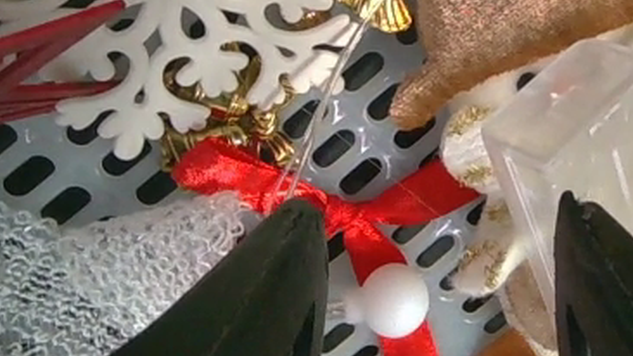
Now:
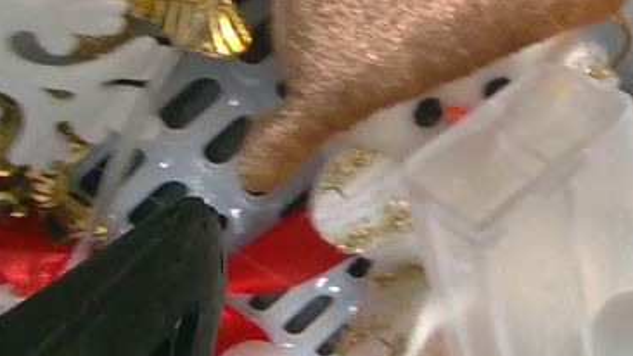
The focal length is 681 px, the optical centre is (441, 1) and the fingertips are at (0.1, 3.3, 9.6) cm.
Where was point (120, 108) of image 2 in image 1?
[320, 67]
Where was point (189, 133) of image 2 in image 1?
[359, 94]
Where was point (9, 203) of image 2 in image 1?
[240, 133]
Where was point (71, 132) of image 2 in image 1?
[287, 82]
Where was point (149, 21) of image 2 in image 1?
[347, 3]
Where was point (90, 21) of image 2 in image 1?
out of view
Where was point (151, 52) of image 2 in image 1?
[345, 26]
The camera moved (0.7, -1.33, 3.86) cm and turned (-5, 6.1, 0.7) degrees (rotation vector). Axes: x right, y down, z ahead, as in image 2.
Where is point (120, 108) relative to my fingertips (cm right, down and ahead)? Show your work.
Match in image 1: (320, 67)
Lens distortion: small
With the camera's turn undone = (320, 67) rotated by (5, -6.1, -0.7) degrees = (245, 10)
Disparity in x = 245 − 120 = 125 px
Pixels from centre = 245 − 441 = -196 px
Depth = (focal length × move right − pixels from centre × move ahead) ÷ disparity = (681 × 0.7 − (-196) × 3.86) ÷ 125 = (476.7 − (-756.56)) ÷ 125 = 1233.26 ÷ 125 = 9.9 cm
Right of the camera = (x − centre x) × depth ÷ focal length = (120 − 441) × 9.9 ÷ 681 = -4.7 cm
Down from the camera = (y − centre y) × depth ÷ focal length = (108 − 1) × 9.9 ÷ 681 = 1.6 cm
Offset = (right, down, depth) − fingertips = (-4.7, 1.6, 9.9) − (0.1, 3.3, 9.6) = (-4.8, -1.7, 0.3) cm
Between the fingers? maybe
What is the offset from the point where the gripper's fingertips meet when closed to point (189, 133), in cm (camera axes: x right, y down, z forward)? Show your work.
Match in image 1: (359, 94)
Lens distortion: small
With the camera's turn undone = (359, 94) rotated by (5, -6.1, -0.7) degrees = (286, 37)
Disparity in x = 286 − 189 = 97 px
Pixels from centre = 286 − 441 = -155 px
Depth = (focal length × move right − pixels from centre × move ahead) ÷ disparity = (681 × 0.7 − (-155) × 3.86) ÷ 97 = (476.7 − (-598.3)) ÷ 97 = 1075 ÷ 97 = 11.1 cm
Right of the camera = (x − centre x) × depth ÷ focal length = (189 − 441) × 11.1 ÷ 681 = -4.1 cm
Down from the camera = (y − centre y) × depth ÷ focal length = (133 − 1) × 11.1 ÷ 681 = 2.2 cm
Offset = (right, down, depth) − fingertips = (-4.1, 2.2, 11.1) − (0.1, 3.3, 9.6) = (-4.2, -1.1, 1.5) cm
Between the fingers? no
